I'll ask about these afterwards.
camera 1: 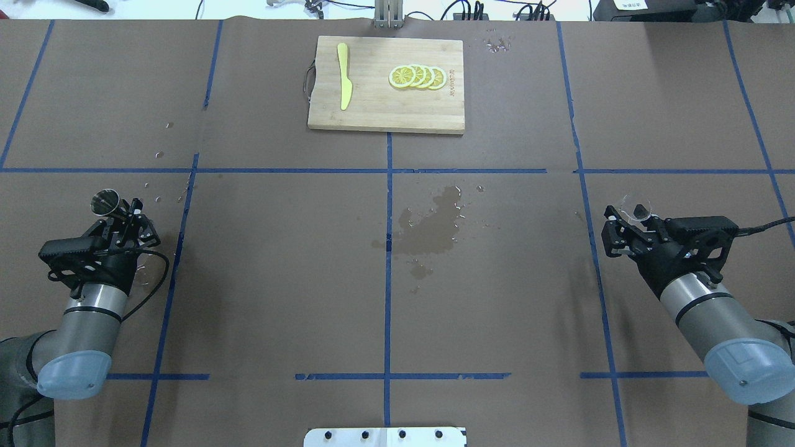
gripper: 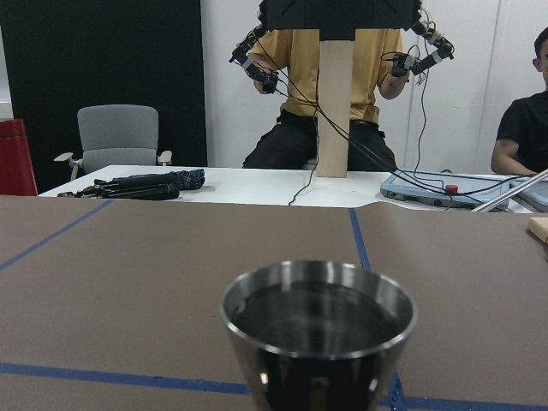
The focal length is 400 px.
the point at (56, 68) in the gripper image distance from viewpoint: 2.25 meters
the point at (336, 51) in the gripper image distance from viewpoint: 1.12 meters
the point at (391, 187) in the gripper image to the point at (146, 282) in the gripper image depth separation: 0.61 meters
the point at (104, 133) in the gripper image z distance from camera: 2.26 meters
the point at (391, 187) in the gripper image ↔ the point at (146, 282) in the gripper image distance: 0.76 meters
